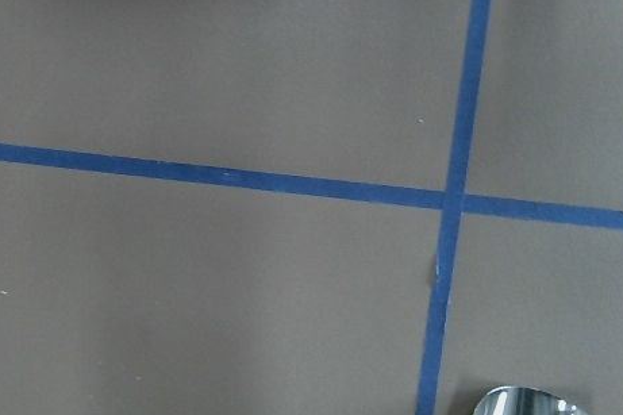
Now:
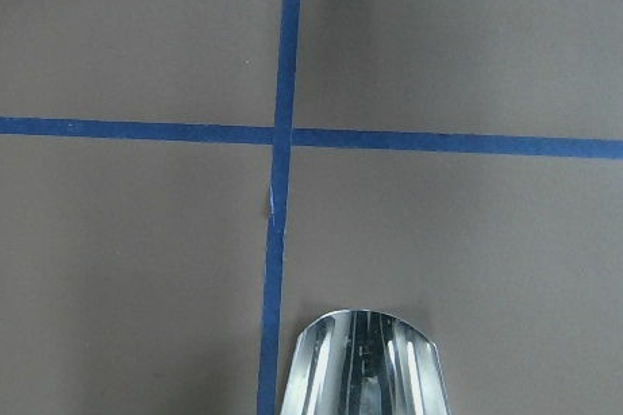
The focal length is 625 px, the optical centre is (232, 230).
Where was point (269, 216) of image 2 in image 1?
[433, 285]
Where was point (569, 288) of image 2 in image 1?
out of view
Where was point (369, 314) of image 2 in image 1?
[536, 392]
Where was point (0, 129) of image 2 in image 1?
[149, 172]
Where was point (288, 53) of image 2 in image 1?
[465, 114]
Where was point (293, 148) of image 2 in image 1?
[464, 214]
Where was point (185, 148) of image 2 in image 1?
[348, 206]
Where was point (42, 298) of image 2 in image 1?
[187, 352]
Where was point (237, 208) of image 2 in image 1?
[399, 274]
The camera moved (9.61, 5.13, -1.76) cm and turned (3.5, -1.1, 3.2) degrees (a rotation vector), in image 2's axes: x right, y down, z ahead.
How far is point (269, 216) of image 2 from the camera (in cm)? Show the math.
Match in image 1: (433, 285)
Lens distortion: small
Without the rotation = (433, 285) rotated by (-3.5, 1.1, -3.2) degrees = (452, 312)
Parallax in x = 452 - 269 = 183 px
Pixels from centre = 452 - 232 = 220 px
Depth = (focal length * move right - pixels from centre * move ahead) / parallax = (625 * 9.61 - 220 * (-1.76)) / 183 = (6006.25 - (-387.2)) / 183 = 6393.45 / 183 = 34.9 cm
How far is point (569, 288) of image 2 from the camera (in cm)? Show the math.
Match in image 1: out of view, so can't triangulate
Estimated depth: about 33.2 cm
